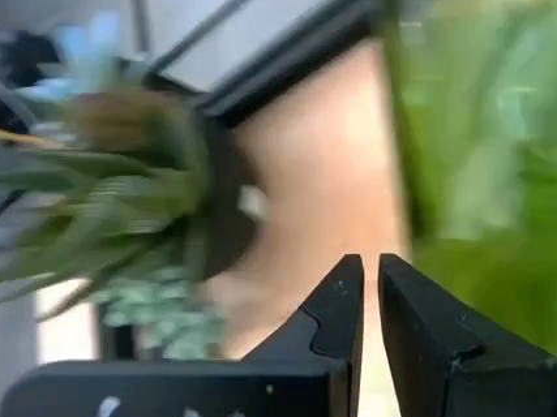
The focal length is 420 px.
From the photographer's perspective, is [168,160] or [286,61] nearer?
[168,160]

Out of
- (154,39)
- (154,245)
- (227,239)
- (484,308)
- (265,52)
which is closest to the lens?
(484,308)

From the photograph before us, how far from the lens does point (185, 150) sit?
177 mm

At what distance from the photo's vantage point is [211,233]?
0.594ft

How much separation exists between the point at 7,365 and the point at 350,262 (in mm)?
2642

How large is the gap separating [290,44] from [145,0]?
6.463 ft

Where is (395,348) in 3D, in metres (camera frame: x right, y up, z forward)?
(0.024, -0.029, 0.085)

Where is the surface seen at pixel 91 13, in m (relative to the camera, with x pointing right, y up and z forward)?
(-0.929, 0.983, 2.243)

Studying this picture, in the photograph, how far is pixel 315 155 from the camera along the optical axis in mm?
211

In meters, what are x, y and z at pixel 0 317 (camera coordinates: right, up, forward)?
(-1.429, -0.566, 2.382)

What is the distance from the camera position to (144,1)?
191.0cm

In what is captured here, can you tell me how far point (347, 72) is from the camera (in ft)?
0.67

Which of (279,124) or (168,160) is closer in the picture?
(168,160)

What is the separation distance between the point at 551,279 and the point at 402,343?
0.297 feet

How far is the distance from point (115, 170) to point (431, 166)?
0.12 meters

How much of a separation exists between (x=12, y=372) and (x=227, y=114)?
2.48 metres

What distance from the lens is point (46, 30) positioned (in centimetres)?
255.8

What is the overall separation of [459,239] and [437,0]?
10.5 centimetres

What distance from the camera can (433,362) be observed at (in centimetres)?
6.1

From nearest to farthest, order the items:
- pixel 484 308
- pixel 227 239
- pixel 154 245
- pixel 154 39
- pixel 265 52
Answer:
pixel 484 308 < pixel 154 245 < pixel 227 239 < pixel 265 52 < pixel 154 39

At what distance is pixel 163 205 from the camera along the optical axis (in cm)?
16.6

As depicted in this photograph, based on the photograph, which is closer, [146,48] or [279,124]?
[279,124]

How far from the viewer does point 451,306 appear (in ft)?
0.23
